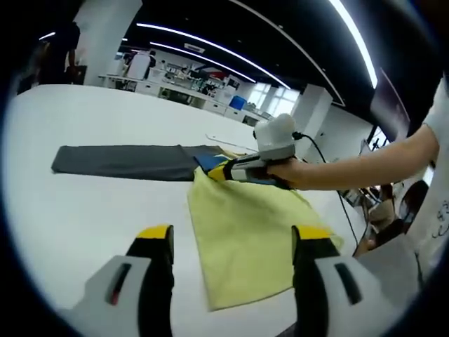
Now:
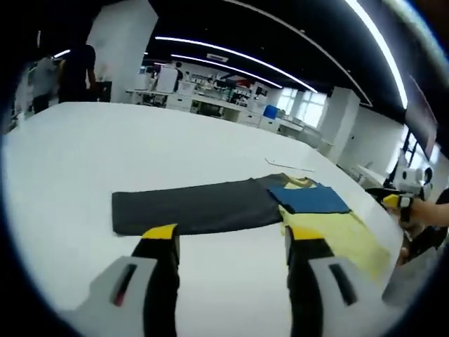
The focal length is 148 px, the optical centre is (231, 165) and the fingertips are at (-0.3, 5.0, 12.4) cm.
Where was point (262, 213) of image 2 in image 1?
[175, 171]
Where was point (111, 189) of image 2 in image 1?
[60, 145]
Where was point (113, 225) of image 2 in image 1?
[52, 164]
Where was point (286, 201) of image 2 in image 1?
[208, 166]
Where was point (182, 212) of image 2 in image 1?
[107, 161]
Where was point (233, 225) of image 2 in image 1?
[143, 175]
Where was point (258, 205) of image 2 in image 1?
[175, 165]
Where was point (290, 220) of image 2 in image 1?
[203, 181]
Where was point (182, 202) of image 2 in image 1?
[110, 155]
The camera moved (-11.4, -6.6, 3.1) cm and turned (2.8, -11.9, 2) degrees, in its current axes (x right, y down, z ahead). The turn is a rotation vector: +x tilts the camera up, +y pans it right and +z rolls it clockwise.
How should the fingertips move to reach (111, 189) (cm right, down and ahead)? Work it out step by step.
In image 1: (60, 145)
Lens distortion: too large to triangulate
Depth by eye ≈ 20.3 cm
Right of the camera ≈ -22.1 cm
Down from the camera ≈ 4.5 cm
Offset = (right, down, depth) - fingertips = (-22.1, 4.5, 20.3) - (-0.3, 5.0, 12.4) = (-21.8, -0.5, 7.9) cm
Would the fingertips close on that exact spot? no
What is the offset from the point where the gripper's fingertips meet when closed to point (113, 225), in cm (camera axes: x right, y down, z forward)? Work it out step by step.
In image 1: (52, 164)
Lens distortion: too large to triangulate
Depth by eye ≈ 15.1 cm
Right of the camera ≈ -17.3 cm
Down from the camera ≈ 8.7 cm
Offset = (right, down, depth) - fingertips = (-17.3, 8.7, 15.1) - (-0.3, 5.0, 12.4) = (-17.0, 3.7, 2.7) cm
Would the fingertips close on that exact spot? no
